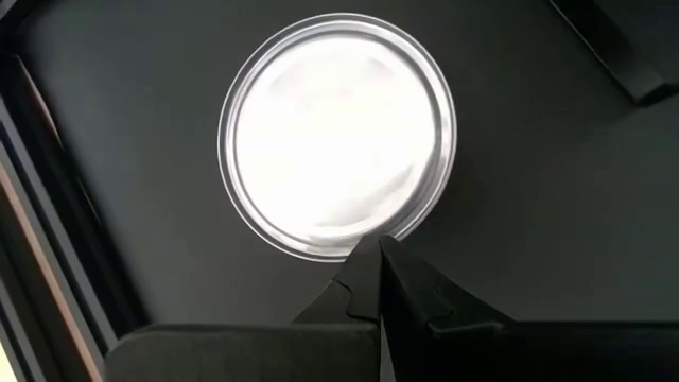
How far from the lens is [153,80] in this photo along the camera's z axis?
17.3 cm

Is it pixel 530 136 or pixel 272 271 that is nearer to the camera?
pixel 530 136

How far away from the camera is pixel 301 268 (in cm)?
15.3

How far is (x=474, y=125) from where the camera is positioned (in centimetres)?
13.7

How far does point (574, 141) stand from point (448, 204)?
0.170ft

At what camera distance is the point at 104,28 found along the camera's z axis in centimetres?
18.0

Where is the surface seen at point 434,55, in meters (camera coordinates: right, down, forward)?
(0.038, -0.057, 0.141)

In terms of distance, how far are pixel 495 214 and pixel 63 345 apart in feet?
0.741

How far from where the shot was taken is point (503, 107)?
5.31 inches

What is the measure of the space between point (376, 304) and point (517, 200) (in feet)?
0.312

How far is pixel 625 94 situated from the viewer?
4.91 inches

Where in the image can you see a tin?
(338, 134)

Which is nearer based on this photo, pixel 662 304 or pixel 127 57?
pixel 662 304

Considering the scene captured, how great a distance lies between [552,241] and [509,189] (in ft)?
0.082

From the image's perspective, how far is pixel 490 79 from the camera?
13.6 centimetres

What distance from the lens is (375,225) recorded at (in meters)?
0.120

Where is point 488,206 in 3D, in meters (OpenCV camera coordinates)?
(0.058, 0.004, 0.136)

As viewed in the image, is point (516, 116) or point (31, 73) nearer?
point (516, 116)
